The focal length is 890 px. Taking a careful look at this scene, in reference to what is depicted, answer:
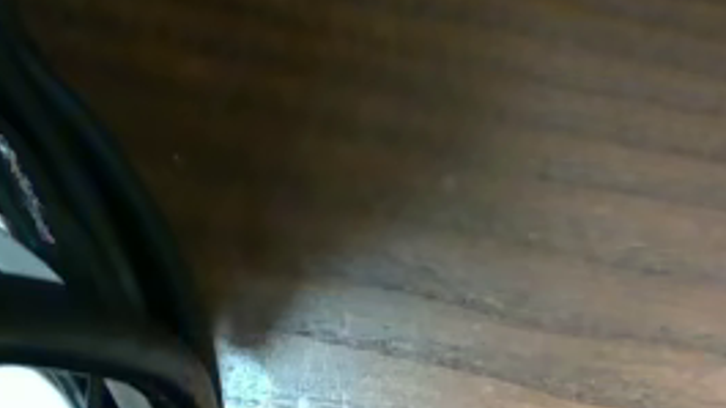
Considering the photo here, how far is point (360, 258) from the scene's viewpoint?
0.354 ft

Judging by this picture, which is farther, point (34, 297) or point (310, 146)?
point (310, 146)

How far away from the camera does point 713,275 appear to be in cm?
11.5

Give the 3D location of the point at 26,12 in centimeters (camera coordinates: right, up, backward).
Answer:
(-3.6, 2.1, -9.1)

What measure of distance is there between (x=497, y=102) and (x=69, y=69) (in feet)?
0.155

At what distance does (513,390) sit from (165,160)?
53mm

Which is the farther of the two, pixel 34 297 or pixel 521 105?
pixel 521 105

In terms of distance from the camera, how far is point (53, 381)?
0.108 meters

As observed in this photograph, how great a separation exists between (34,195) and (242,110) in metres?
0.025

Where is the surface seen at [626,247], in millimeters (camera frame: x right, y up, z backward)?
(30, -5, -112)

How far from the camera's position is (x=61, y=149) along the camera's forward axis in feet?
0.287

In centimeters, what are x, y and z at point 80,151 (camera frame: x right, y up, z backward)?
(-2.9, 0.5, -8.9)

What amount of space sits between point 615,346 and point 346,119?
0.148 ft

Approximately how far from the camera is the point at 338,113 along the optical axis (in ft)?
0.330

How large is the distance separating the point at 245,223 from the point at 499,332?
0.034 meters

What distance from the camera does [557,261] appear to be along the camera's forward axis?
112mm

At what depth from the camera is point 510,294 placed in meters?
0.113

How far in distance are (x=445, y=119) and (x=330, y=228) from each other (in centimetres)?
1.8

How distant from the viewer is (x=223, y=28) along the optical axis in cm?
9.5

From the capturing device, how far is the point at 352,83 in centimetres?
10.0
